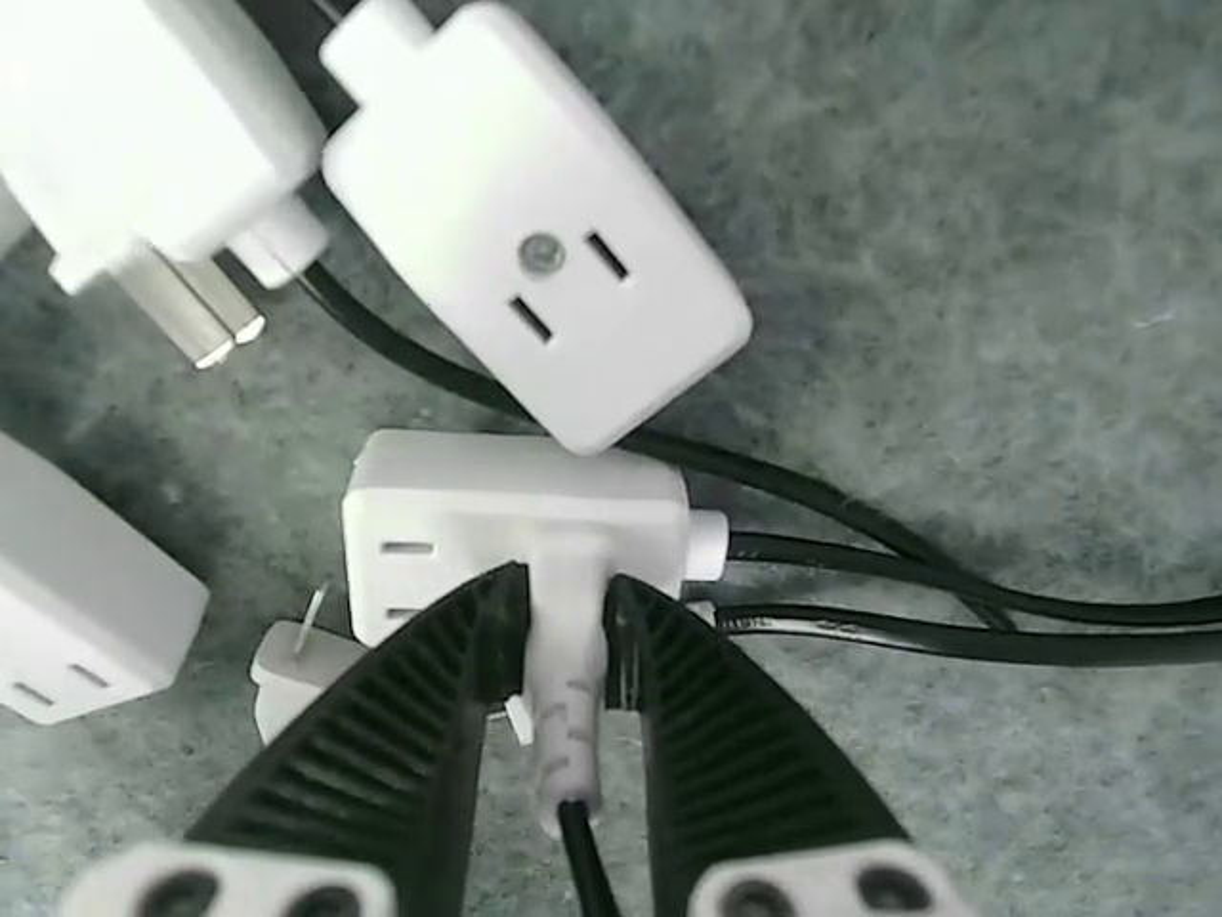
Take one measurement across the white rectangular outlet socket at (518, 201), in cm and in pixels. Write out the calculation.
Actual size ~ 3.5 cm
Edges: (411, 288), (615, 124)
Apparent size = sqrt((615 - 411)**2 + (288 - 124)**2) = 262 px
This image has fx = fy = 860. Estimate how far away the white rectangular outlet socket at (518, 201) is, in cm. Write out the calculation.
Distance = focal length * actual size / apparent size = 860 * 3.5 / 262 = 11.5 cm
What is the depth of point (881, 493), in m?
0.151
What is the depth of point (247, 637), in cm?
17.3
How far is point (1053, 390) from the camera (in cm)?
14.2
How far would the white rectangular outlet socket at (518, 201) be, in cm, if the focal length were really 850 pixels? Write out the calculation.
Distance = focal length * actual size / apparent size = 850 * 3.5 / 262 = 11.4 cm
